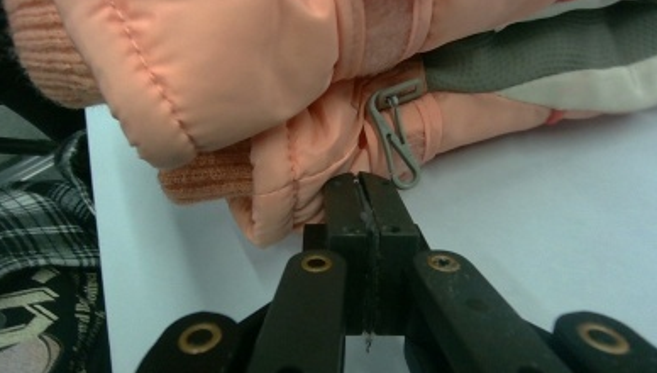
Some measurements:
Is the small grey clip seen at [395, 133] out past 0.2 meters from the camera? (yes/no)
No.

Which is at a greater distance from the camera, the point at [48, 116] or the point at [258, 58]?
The point at [48, 116], I'd say.

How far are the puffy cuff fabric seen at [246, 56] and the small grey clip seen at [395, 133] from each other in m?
Best guess: 0.049 meters.

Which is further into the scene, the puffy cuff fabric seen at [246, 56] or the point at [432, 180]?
the point at [432, 180]

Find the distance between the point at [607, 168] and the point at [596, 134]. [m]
Around 0.014 meters.

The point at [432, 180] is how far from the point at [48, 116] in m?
Roughly 0.503 meters in a straight line.

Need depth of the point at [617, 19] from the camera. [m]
Estimated at 0.113 meters.

